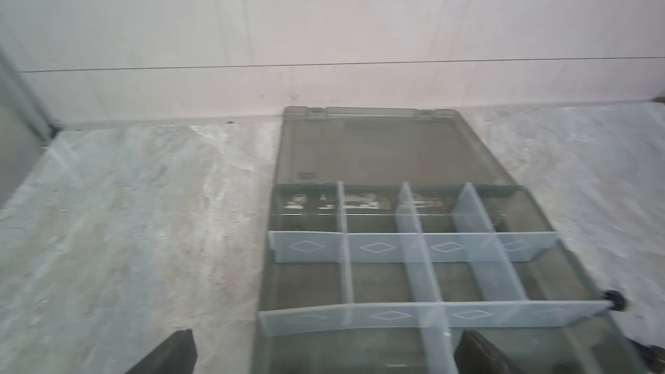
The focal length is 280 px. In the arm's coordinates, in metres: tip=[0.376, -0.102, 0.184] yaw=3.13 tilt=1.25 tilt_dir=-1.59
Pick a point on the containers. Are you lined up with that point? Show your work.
Containers: pixel (371, 282)
Spot straight below the gripper: below the image
Gap right in the image ≈ 0.057 m
Gap up in the image ≈ 0.110 m
Image right, in the arm's axes = (cos(yaw), sin(yaw)) = (cos(3.13), sin(3.13)) = (-1.000, 0.012)
Image up, in the arm's axes = (-sin(yaw), cos(yaw)) = (-0.012, -1.000)
Move = gap right · image right + gap up · image up = 0.057 · (-1.000, 0.012) + 0.110 · (-0.012, -1.000) = (-0.058, -0.109) m
Target = tip + move = (0.376, -0.102) + (-0.058, -0.109) = (0.318, -0.211) m
Distance to move = √((-0.058)² + (-0.109)²) = 0.123 m
Lined up (within 0.02 m)? 0.123 ≥ 0.02, so no
